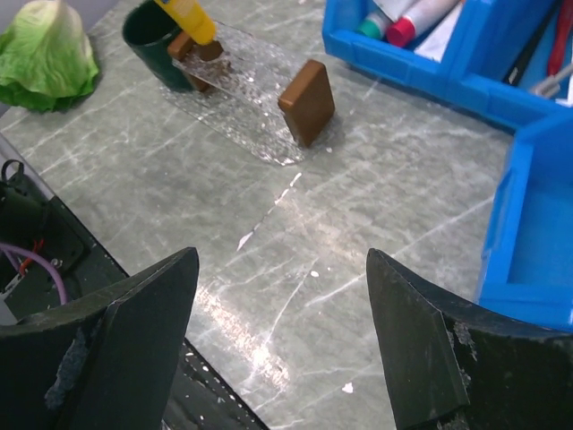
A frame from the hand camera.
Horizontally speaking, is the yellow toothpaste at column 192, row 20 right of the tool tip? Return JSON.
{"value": false}

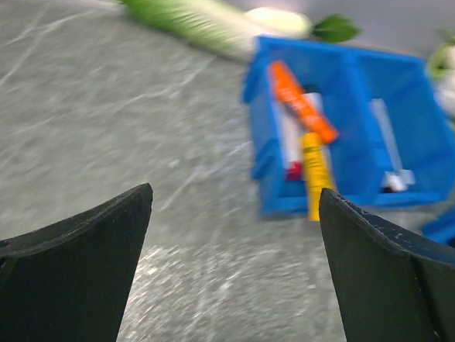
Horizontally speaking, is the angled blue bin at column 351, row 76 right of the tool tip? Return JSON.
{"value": true}

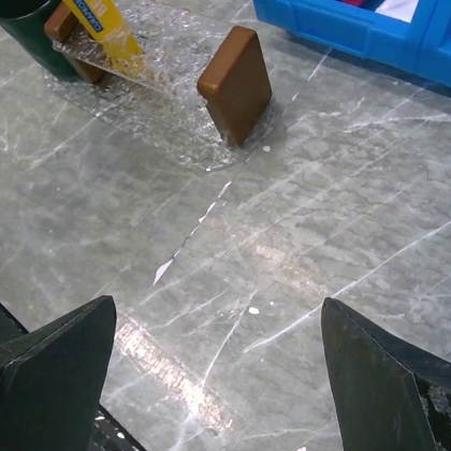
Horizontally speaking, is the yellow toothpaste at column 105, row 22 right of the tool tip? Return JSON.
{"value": false}

